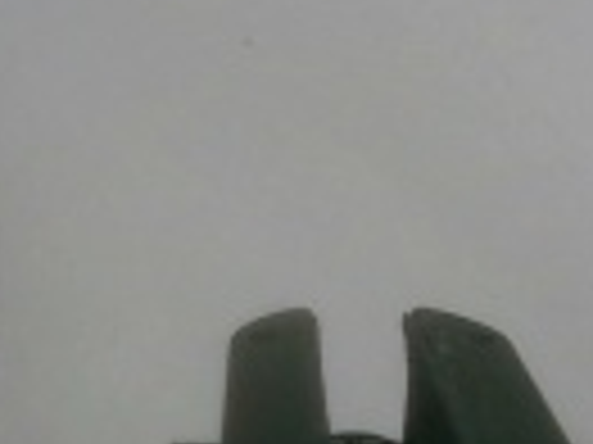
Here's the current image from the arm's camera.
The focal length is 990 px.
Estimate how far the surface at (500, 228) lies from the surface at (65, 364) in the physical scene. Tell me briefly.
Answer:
Close to 9.6 cm.
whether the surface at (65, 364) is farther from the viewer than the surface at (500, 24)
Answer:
No.
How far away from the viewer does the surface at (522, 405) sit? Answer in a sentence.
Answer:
Its depth is about 8.3 cm.
